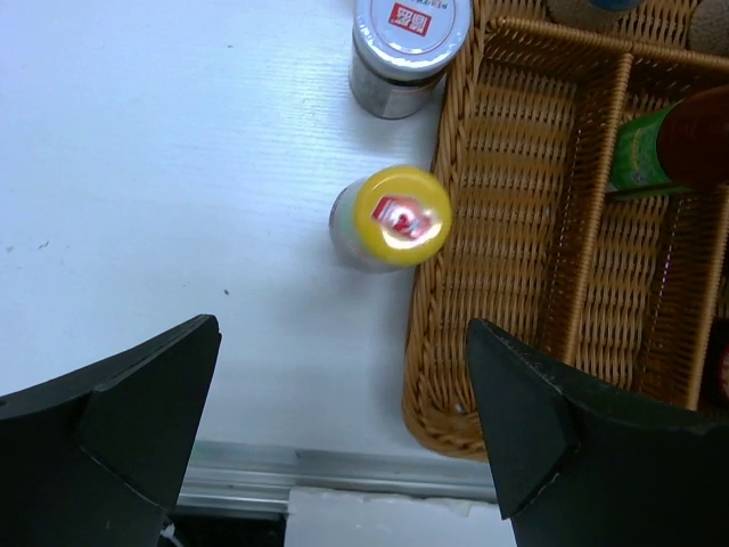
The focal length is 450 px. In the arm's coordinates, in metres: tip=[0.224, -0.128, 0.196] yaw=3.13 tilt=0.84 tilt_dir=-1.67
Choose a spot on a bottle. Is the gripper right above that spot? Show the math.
Bottle: pixel (672, 148)
Going straight down, the gripper lands at: (328, 287)
Offset right in the picture ~ 0.183 m
Offset up in the picture ~ 0.081 m
Picture right, in the arm's axes = (cos(yaw), sin(yaw)) = (cos(3.13), sin(3.13)) = (-1.000, 0.012)
Picture up, in the arm's axes = (-sin(yaw), cos(yaw)) = (-0.012, -1.000)
Move = offset right * picture right + offset up * picture up = 0.183 * (-1.000, 0.012) + 0.081 * (-0.012, -1.000) = (-0.184, -0.079) m
Goal = tip + move = (0.224, -0.128) + (-0.184, -0.079) = (0.040, -0.207) m
Distance to move = sqrt((-0.184)**2 + (-0.079)**2) = 0.200 m
Lined up (within 0.02 m)? 0.200 >= 0.02, so no
